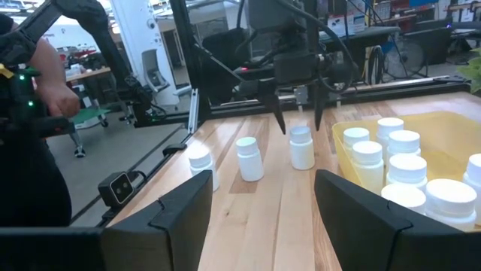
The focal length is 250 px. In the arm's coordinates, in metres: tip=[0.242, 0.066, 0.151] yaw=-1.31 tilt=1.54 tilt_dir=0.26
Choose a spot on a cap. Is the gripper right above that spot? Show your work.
Cap: at (449, 194)
Going straight down, the gripper lands: below the picture
Error right in the picture: about 0.164 m
Error up in the picture: about 0.088 m
Picture right, in the arm's axes = (cos(yaw), sin(yaw)) = (cos(-1.31), sin(-1.31)) = (0.258, -0.966)
Picture up, in the arm's axes = (-sin(yaw), cos(yaw)) = (0.966, 0.258)
Move = error right * picture right + error up * picture up = 0.164 * (0.258, -0.966) + 0.088 * (0.966, 0.258) = (0.127, -0.136) m
Goal = tip + move = (0.242, 0.066) + (0.127, -0.136) = (0.369, -0.070) m
Distance to move = sqrt(0.127^2 + (-0.136)^2) = 0.186 m
Lined up (within 0.02 m)? 0.186 >= 0.02, so no
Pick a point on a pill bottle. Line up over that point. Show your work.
Pill bottle: at (368, 162)
Going straight down, the gripper lands: below the picture
Error right in the picture: about 0.137 m
Error up in the picture: about 0.181 m
Picture right, in the arm's axes = (cos(yaw), sin(yaw)) = (cos(-1.31), sin(-1.31)) = (0.258, -0.966)
Picture up, in the arm's axes = (-sin(yaw), cos(yaw)) = (0.966, 0.258)
Move = error right * picture right + error up * picture up = 0.137 * (0.258, -0.966) + 0.181 * (0.966, 0.258) = (0.210, -0.086) m
Goal = tip + move = (0.242, 0.066) + (0.210, -0.086) = (0.452, -0.020) m
Distance to move = sqrt(0.210^2 + (-0.086)^2) = 0.227 m
Lined up before moving (within 0.02 m)? 0.227 >= 0.02, so no
